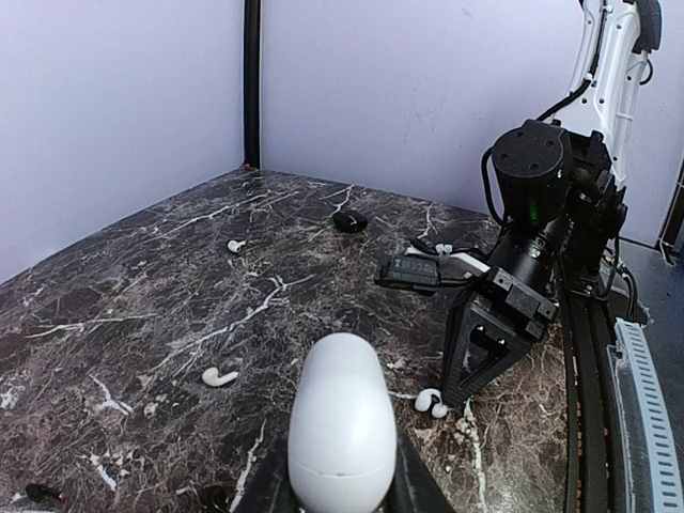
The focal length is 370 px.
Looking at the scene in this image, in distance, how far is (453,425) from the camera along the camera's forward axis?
26.5 cm

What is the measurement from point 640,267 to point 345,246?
0.540m

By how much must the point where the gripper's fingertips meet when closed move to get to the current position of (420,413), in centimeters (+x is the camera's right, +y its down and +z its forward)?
(6.9, 7.3, 18.5)

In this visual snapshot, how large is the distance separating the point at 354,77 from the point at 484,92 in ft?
0.929

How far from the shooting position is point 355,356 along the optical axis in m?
0.095

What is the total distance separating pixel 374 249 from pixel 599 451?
15.12 inches

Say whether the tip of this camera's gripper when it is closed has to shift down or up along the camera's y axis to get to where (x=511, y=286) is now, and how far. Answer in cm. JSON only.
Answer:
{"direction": "up", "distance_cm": 3.3}

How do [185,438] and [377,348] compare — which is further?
[377,348]

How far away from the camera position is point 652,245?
0.581 meters

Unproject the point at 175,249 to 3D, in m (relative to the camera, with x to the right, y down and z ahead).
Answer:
(-0.227, -0.012, 0.497)

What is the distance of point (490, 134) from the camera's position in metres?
0.665

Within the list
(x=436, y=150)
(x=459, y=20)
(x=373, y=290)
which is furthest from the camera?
(x=436, y=150)

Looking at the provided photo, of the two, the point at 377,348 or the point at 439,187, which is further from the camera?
the point at 439,187

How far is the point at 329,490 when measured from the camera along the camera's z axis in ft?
0.204

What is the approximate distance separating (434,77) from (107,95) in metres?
0.623

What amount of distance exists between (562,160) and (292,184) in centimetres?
59.7

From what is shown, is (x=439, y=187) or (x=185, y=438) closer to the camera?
(x=185, y=438)

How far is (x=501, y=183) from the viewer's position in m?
0.255

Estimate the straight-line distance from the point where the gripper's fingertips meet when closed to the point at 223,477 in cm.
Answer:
17.9

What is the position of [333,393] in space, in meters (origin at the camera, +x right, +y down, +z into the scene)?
(0.000, 0.030, 0.078)

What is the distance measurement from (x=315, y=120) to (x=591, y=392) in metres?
0.770

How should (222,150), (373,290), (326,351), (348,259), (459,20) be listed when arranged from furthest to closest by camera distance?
(222,150)
(459,20)
(348,259)
(373,290)
(326,351)

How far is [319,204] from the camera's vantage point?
2.181 ft

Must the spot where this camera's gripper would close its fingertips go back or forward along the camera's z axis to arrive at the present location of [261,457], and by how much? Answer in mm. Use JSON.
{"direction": "forward", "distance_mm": 144}

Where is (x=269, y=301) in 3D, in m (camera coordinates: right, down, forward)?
(-0.071, 0.049, 0.403)

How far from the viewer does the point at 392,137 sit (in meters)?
0.763

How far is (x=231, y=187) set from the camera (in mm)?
734
